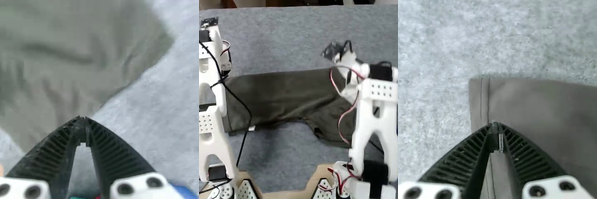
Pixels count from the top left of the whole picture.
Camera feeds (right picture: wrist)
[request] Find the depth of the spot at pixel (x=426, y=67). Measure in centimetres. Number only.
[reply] 17.0
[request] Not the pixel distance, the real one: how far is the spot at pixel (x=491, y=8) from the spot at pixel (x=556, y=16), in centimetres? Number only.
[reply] 5.2
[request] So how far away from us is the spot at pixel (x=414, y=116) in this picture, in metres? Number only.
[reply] 0.187
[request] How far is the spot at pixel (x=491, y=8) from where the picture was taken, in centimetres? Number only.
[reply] 15.2
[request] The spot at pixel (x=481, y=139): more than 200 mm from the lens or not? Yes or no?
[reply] no
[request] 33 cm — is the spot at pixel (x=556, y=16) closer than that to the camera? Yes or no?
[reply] yes
